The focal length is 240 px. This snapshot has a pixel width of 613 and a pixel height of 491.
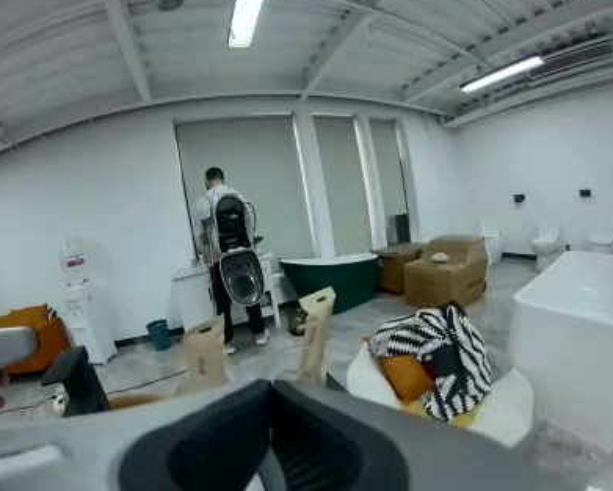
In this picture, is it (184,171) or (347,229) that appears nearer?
(184,171)

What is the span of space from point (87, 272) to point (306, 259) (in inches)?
100.93

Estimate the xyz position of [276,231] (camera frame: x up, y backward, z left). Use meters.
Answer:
(0.187, -3.062, 0.385)

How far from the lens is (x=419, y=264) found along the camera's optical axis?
97.30 inches

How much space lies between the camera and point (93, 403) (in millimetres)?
197

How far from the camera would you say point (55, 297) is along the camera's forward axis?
179.8cm

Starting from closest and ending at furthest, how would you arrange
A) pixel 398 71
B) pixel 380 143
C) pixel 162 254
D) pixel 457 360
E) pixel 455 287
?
pixel 457 360 < pixel 455 287 < pixel 162 254 < pixel 398 71 < pixel 380 143

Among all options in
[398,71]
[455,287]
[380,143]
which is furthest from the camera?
[380,143]

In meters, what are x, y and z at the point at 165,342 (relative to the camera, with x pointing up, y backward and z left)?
(-1.027, -2.100, 1.480)

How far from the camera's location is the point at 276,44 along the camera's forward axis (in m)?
2.072

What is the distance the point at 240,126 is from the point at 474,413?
135.48 inches

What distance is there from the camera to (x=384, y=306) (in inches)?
102.68

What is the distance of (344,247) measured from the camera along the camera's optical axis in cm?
346.2

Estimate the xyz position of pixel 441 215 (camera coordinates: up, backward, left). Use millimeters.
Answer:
(557, -4080, -2441)

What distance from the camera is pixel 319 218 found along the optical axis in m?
3.141

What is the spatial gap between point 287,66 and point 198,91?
1.094 metres

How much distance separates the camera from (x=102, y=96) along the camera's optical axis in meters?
1.852

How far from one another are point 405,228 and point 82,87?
15.994 ft

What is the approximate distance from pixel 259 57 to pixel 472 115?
3.711 metres

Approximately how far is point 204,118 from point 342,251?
2575 millimetres

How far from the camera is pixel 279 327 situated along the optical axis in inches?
95.18

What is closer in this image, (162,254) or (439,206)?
(162,254)
